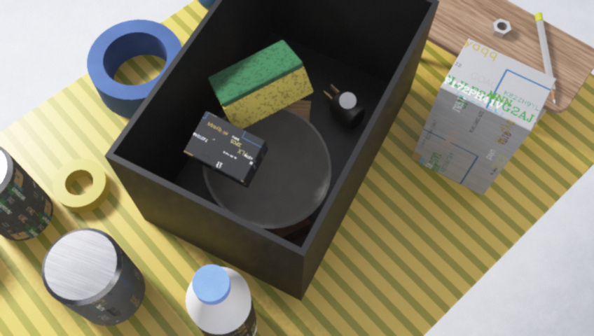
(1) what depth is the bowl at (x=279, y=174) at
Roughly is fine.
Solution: 0.70 m.
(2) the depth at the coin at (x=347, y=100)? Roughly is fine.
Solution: 0.73 m.
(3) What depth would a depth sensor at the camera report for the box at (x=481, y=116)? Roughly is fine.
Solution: 0.60 m.
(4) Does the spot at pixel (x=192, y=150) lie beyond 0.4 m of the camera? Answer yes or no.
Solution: Yes.
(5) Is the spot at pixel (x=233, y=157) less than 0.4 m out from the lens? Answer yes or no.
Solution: No.
